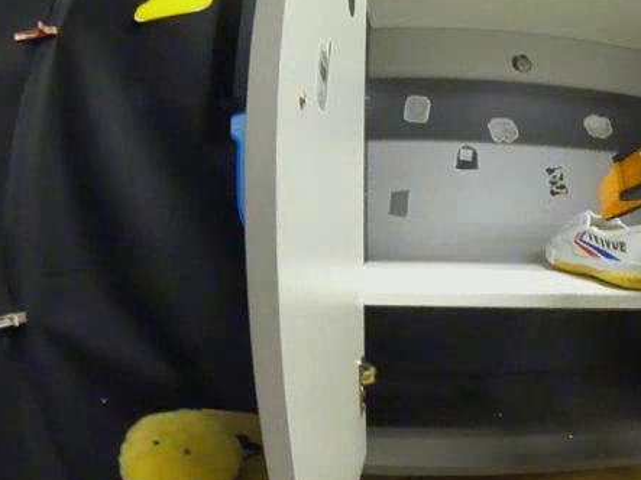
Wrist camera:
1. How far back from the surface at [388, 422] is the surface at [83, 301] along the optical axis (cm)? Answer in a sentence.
From the viewpoint, the surface at [83, 301] is farther than the surface at [388, 422] by approximately 38.6 centimeters.
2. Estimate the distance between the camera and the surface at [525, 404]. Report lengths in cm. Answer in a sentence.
The surface at [525, 404] has a depth from the camera of 51.4 centimeters.
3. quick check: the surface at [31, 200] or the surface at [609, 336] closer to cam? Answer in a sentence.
Between the surface at [31, 200] and the surface at [609, 336], the lens is nearest to the surface at [609, 336].
